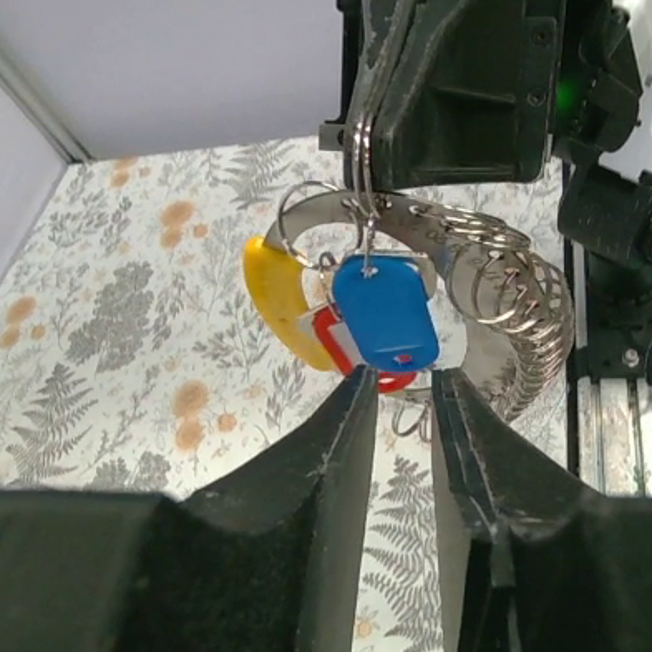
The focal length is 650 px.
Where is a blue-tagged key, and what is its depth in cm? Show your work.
Position in the image: (384, 309)
Endpoints: (345, 323), (427, 303)
Apparent size = sqrt((427 - 345)^2 + (323 - 303)^2) = 84 px
True size: about 1.9 cm
Distance = focal length * true size / apparent size = 650 * 1.9 / 84 = 14.7 cm
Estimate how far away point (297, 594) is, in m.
0.06
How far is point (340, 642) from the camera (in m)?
0.10
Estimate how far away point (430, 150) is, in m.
0.16
